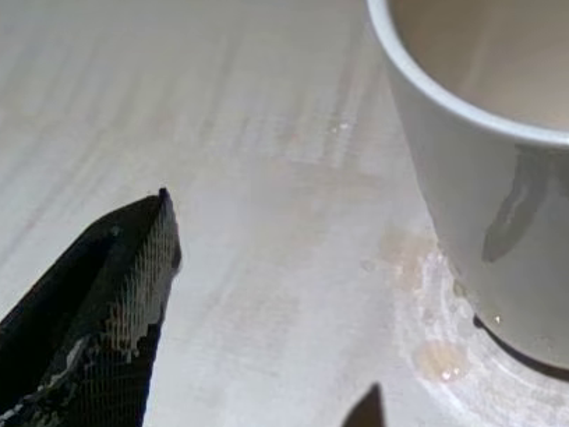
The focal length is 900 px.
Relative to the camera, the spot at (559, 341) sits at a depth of 0.175m.
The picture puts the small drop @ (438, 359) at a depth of 0.212m.
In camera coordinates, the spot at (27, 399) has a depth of 0.089m.
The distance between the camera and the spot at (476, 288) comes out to 0.181m.
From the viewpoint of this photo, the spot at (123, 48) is 0.296m away.
